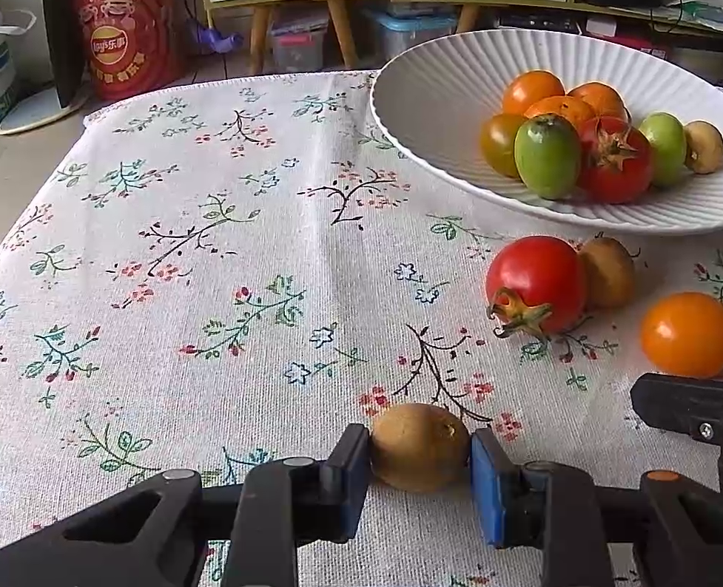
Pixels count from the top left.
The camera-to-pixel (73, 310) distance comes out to twenty-two centimetres.
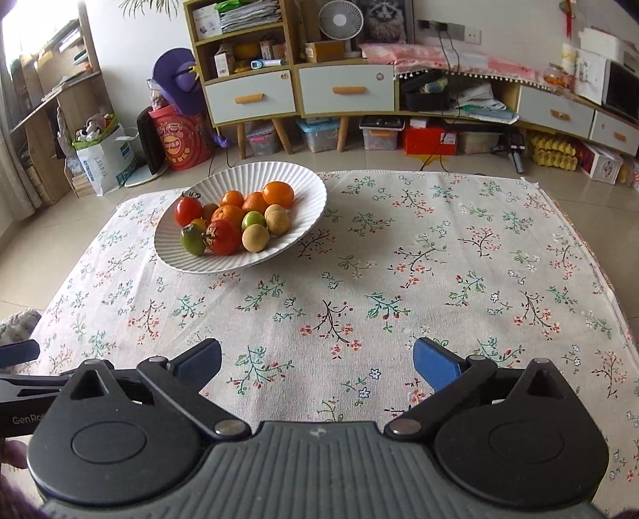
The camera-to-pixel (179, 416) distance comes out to six centimetres.
